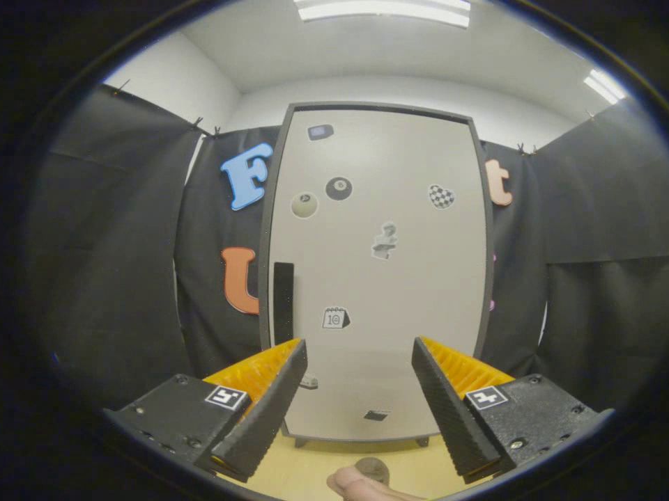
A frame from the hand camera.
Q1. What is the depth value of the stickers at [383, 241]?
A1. 35.1 cm

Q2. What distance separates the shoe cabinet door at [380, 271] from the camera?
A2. 34.8 cm

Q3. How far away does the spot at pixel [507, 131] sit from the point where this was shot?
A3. 92.8 cm

